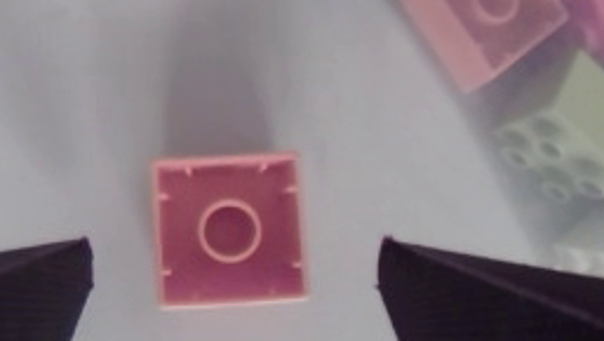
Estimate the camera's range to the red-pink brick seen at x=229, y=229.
approximately 0.111 meters
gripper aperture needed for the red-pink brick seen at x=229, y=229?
approximately 0.030 meters
